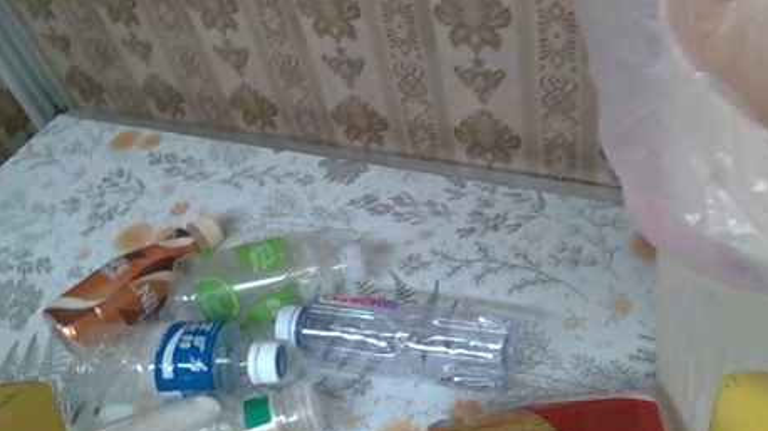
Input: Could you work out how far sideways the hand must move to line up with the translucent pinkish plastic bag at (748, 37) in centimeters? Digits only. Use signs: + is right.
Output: 19.7
